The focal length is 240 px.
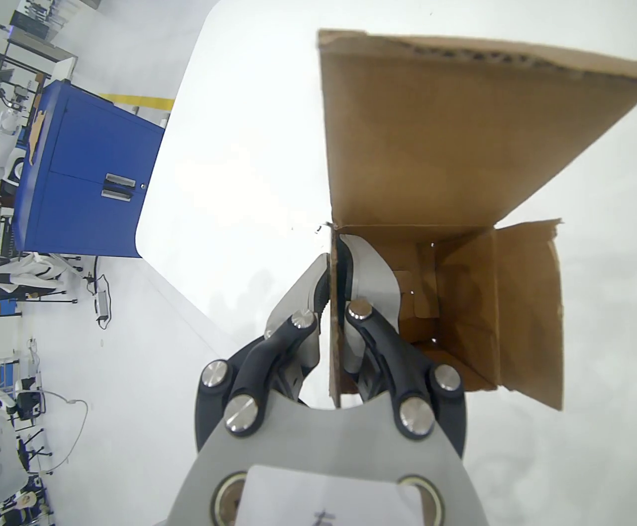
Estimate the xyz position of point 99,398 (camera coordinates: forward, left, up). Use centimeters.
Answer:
(202.6, 218.2, -140.2)

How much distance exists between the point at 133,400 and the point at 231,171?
2.384 metres

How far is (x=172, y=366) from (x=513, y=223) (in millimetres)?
2046

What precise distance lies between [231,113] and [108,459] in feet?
10.155

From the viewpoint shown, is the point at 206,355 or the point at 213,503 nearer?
the point at 213,503

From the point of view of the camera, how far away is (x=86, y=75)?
10.889 feet

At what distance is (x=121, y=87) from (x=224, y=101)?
3574mm

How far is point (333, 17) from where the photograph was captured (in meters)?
0.327

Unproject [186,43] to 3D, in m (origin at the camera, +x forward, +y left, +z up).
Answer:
(1.966, 1.275, 1.867)

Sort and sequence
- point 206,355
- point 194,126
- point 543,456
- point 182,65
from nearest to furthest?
point 543,456 → point 194,126 → point 206,355 → point 182,65

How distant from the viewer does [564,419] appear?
0.599 ft

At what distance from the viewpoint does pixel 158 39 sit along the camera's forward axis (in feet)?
7.438

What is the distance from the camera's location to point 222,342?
55.01 inches

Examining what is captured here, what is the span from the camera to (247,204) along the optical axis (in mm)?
371

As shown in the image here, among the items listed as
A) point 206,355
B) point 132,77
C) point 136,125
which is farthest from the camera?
point 132,77

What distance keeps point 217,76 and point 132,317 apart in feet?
7.368

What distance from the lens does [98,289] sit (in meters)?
2.268

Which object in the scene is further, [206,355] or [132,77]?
[132,77]

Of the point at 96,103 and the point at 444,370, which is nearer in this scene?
the point at 444,370

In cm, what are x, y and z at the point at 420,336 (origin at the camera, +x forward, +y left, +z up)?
(19.6, -7.7, -7.0)

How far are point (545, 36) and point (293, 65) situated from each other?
12.18 inches

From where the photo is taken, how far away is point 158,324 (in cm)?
172.9

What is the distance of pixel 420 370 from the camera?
0.072 m
